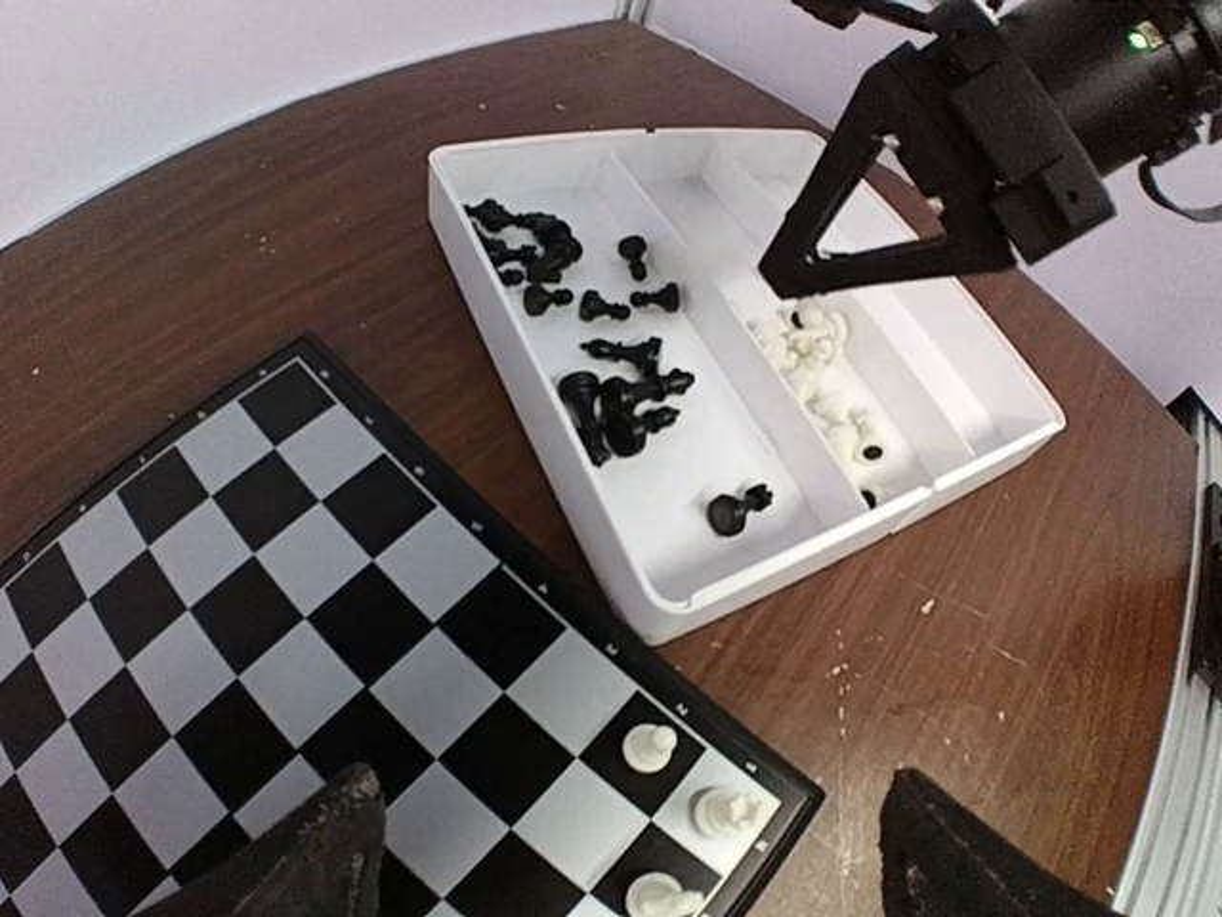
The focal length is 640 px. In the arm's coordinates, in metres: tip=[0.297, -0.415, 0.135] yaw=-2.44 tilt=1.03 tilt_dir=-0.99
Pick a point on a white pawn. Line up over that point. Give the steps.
White pawn: at (652, 744)
Where the gripper would land: (564, 833)
Offset right in the image ≈ 0.023 m
Offset up in the image ≈ 0.027 m
Image right, in the arm's axes = (cos(yaw), sin(yaw)) = (cos(-2.44), sin(-2.44)) = (-0.764, -0.645)
Image up, in the arm's axes = (-sin(yaw), cos(yaw)) = (0.645, -0.764)
Move = offset right * image right + offset up * image up = 0.023 * (-0.764, -0.645) + 0.027 * (0.645, -0.764) = (0.000, -0.035) m
Target = tip + move = (0.297, -0.415) + (0.000, -0.035) = (0.297, -0.450) m
Distance to move = sqrt(0.000^2 + (-0.035)^2) = 0.035 m
Already lined up (within 0.02 m)? 0.035 >= 0.02, so no
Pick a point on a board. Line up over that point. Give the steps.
Board: at (281, 600)
Where the gripper would land: (564, 833)
Offset right in the image ≈ -0.103 m
Offset up in the image ≈ 0.064 m
Image right, in the arm's axes = (cos(yaw), sin(yaw)) = (cos(-2.44), sin(-2.44)) = (-0.764, -0.645)
Image up, in the arm's axes = (-sin(yaw), cos(yaw)) = (0.645, -0.764)
Move = offset right * image right + offset up * image up = -0.103 * (-0.764, -0.645) + 0.064 * (0.645, -0.764) = (0.120, 0.018) m
Target = tip + move = (0.297, -0.415) + (0.120, 0.018) = (0.417, -0.397) m
Distance to move = sqrt(0.120^2 + 0.018^2) = 0.121 m
Already lined up (within 0.02 m)? 0.121 >= 0.02, so no
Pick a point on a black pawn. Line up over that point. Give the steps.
Black pawn: at (728, 511)
Where the gripper would land: (564, 833)
Offset right in the image ≈ 0.058 m
Offset up in the image ≈ 0.123 m
Image right, in the arm's axes = (cos(yaw), sin(yaw)) = (cos(-2.44), sin(-2.44)) = (-0.764, -0.645)
Image up, in the arm's axes = (-sin(yaw), cos(yaw)) = (0.645, -0.764)
Move = offset right * image right + offset up * image up = 0.058 * (-0.764, -0.645) + 0.123 * (0.645, -0.764) = (0.035, -0.131) m
Target = tip + move = (0.297, -0.415) + (0.035, -0.131) = (0.332, -0.546) m
Distance to move = sqrt(0.035^2 + (-0.131)^2) = 0.136 m
Already lined up (within 0.02 m)? 0.136 >= 0.02, so no
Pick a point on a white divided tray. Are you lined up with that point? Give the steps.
White divided tray: at (948, 367)
Where the gripper would land: (564, 833)
Offset right in the image ≈ 0.217 m
Offset up in the image ≈ 0.250 m
Image right, in the arm's axes = (cos(yaw), sin(yaw)) = (cos(-2.44), sin(-2.44)) = (-0.764, -0.645)
Image up, in the arm's axes = (-sin(yaw), cos(yaw)) = (0.645, -0.764)
Move = offset right * image right + offset up * image up = 0.217 * (-0.764, -0.645) + 0.250 * (0.645, -0.764) = (-0.005, -0.331) m
Target = tip + move = (0.297, -0.415) + (-0.005, -0.331) = (0.292, -0.746) m
Distance to move = sqrt((-0.005)^2 + (-0.331)^2) = 0.331 m
Lined up (within 0.02 m)? 0.331 >= 0.02, so no
